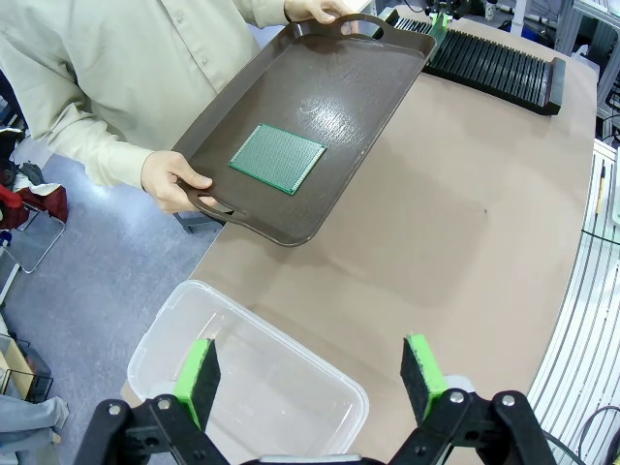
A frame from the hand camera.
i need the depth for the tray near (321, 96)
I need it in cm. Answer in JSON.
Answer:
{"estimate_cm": 49.9}
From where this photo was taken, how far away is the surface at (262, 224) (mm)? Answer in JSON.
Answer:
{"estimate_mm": 430}
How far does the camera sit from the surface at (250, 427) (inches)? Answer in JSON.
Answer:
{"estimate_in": 19.2}
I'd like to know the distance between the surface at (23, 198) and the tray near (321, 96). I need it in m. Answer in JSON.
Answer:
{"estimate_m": 2.150}
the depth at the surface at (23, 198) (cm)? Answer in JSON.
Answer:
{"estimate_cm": 166.1}
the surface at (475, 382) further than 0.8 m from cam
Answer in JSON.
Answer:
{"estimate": false}
